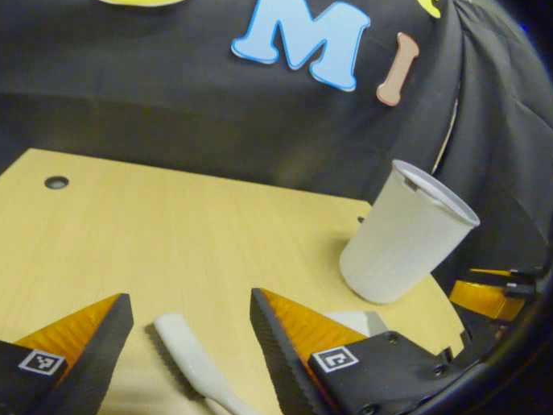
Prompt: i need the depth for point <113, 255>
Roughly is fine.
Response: 14 in

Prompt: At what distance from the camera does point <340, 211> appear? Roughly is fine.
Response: 36 in

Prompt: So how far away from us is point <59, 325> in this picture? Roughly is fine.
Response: 3 in

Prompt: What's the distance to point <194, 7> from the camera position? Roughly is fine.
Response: 16 in

